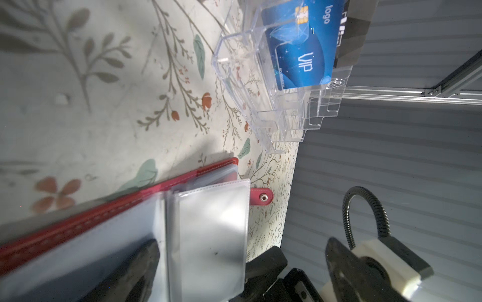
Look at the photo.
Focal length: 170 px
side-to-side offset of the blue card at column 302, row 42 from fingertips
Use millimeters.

Close to 49mm right.

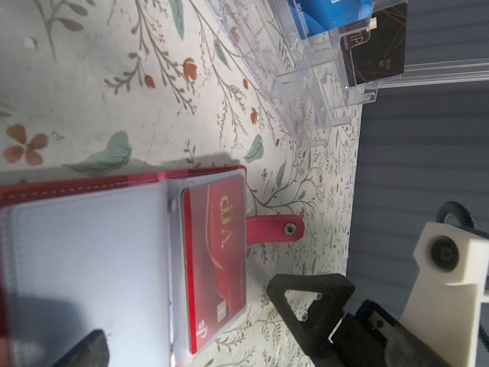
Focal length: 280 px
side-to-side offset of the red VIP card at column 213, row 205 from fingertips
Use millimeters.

Close to 18mm left.

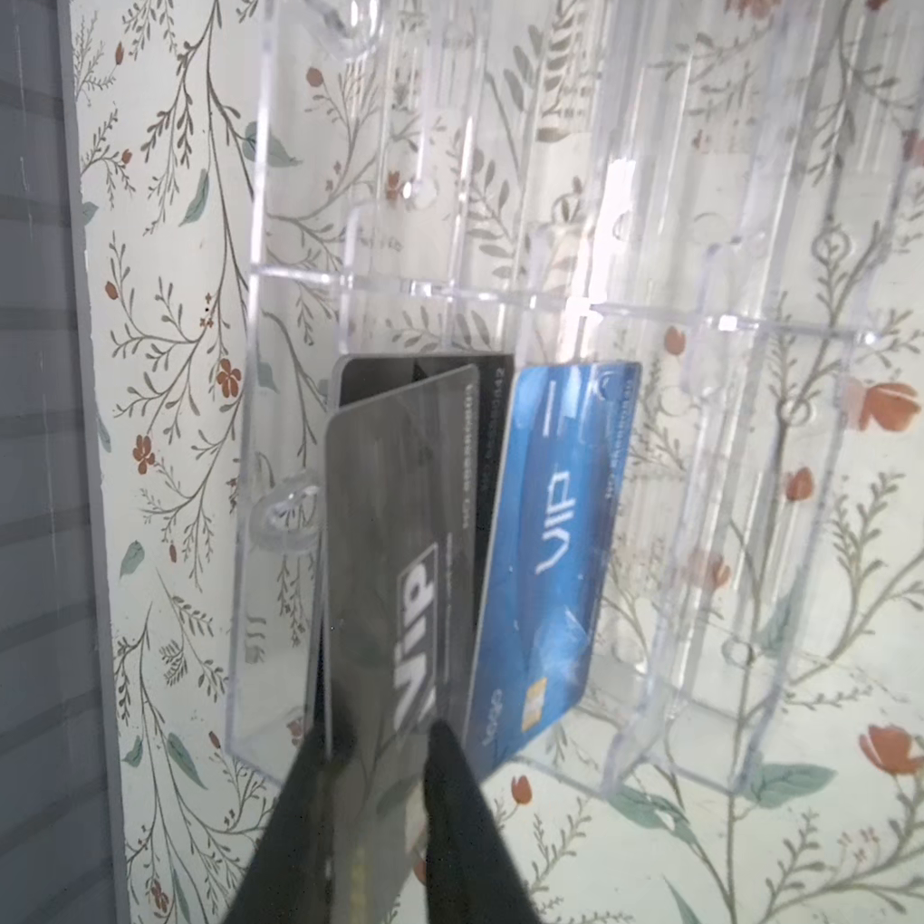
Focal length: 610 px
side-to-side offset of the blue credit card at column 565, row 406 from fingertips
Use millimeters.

Close to 39mm right.

